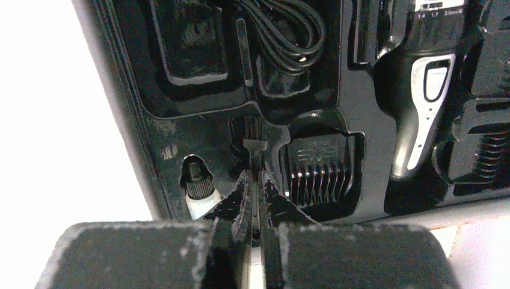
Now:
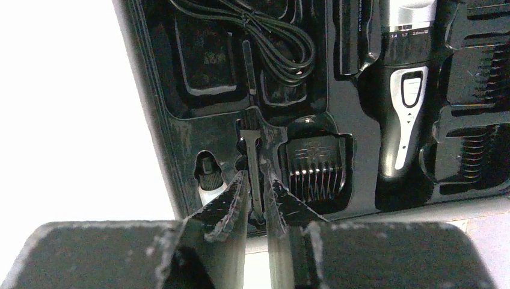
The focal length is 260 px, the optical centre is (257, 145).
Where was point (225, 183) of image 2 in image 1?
[216, 191]
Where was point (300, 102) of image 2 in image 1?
[302, 92]
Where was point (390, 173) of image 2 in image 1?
[401, 174]
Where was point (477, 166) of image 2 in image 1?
[495, 165]
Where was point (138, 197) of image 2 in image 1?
[116, 201]
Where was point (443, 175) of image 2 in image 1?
[458, 175]
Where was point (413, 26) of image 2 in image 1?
[444, 4]
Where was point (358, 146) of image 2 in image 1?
[369, 146]
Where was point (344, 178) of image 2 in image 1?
[352, 181]
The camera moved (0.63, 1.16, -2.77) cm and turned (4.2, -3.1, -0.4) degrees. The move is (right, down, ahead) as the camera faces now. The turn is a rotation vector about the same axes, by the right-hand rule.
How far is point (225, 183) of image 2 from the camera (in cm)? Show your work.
In image 1: (216, 191)
Lens distortion: small
With the camera's turn undone = (216, 191) rotated by (-4.2, 3.1, 0.4) degrees = (229, 210)
Disparity in y = 210 - 183 = 27 px
Pixels from centre = 210 - 145 = 65 px
Depth = (focal length * move down - pixels from centre * move ahead) / disparity = (260 * 1.16 - 65 * (-2.77)) / 27 = (301.6 - (-180.05)) / 27 = 481.65 / 27 = 17.8 cm
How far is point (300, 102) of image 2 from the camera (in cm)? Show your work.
In image 1: (302, 92)
Lens distortion: small
With the camera's turn undone = (302, 92) rotated by (-4.2, 3.1, 0.4) degrees = (316, 111)
Disparity in x = 316 - 300 = 16 px
Pixels from centre = 316 - 257 = 59 px
Depth = (focal length * move right - pixels from centre * move ahead) / disparity = (260 * 0.63 - 59 * (-2.77)) / 16 = (163.8 - (-163.43)) / 16 = 327.23 / 16 = 20.5 cm
